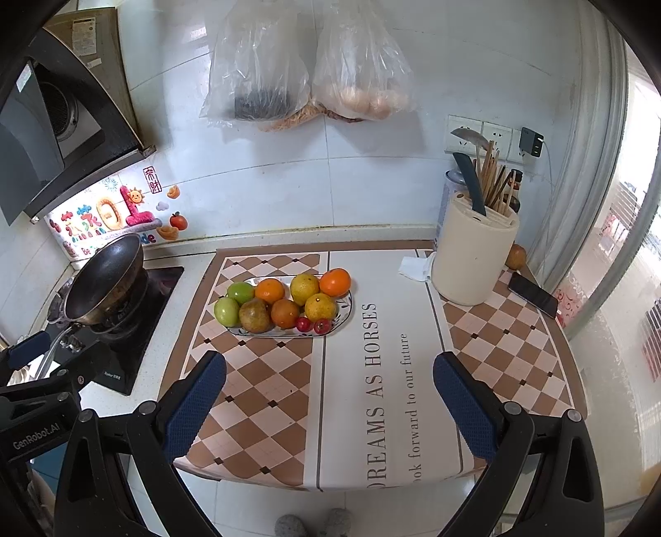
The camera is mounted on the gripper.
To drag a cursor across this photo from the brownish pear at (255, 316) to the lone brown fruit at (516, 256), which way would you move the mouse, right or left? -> right
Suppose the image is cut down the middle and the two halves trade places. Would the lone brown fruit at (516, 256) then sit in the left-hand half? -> yes
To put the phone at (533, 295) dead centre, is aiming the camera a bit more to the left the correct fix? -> no
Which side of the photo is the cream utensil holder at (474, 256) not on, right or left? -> left
